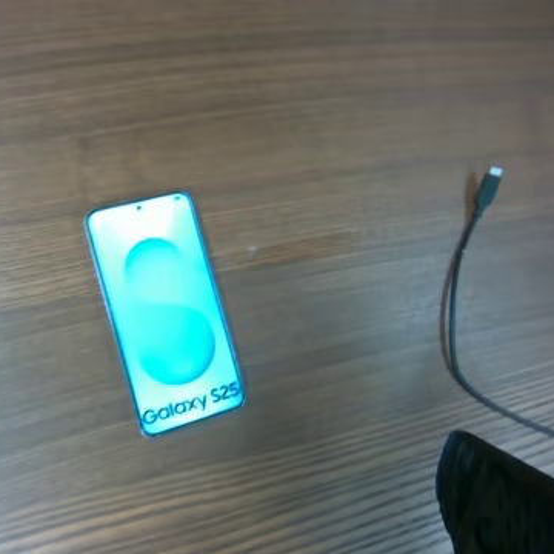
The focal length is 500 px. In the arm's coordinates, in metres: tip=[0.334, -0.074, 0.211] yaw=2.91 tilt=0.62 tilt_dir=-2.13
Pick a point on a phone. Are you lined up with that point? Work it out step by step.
Phone: at (166, 316)
Going straight down, the gripper lands at: (120, 377)
Gap right in the picture ≈ 0.027 m
Gap up in the picture ≈ 0.038 m
Picture right, in the arm's axes = (cos(yaw), sin(yaw)) = (cos(2.91), sin(2.91)) = (-0.973, 0.230)
Picture up, in the arm's axes = (-sin(yaw), cos(yaw)) = (-0.230, -0.973)
Move = gap right * picture right + gap up * picture up = 0.027 * (-0.973, 0.230) + 0.038 * (-0.230, -0.973) = (-0.035, -0.031) m
Target = tip + move = (0.334, -0.074) + (-0.035, -0.031) = (0.299, -0.105) m
Distance to move = sqrt((-0.035)^2 + (-0.031)^2) = 0.047 m
Lined up (within 0.02 m)? 0.047 >= 0.02, so no
